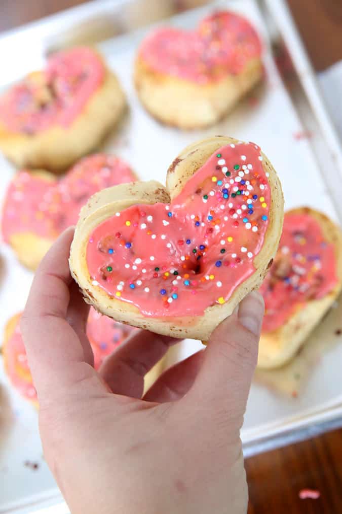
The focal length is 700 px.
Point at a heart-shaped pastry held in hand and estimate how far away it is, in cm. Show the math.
Location: (182, 240)
Opposite edges: (86, 300), (277, 178)
Apparent size = √((277 - 86)² + (300 - 178)²) = 227 px
Physical size ≈ 9.0 cm
Distance = focal length × physical size / apparent size = 700 × 9.0 / 227 = 27.8 cm
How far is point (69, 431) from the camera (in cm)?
26.6
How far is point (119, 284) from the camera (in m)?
0.276
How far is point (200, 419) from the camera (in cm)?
26.4
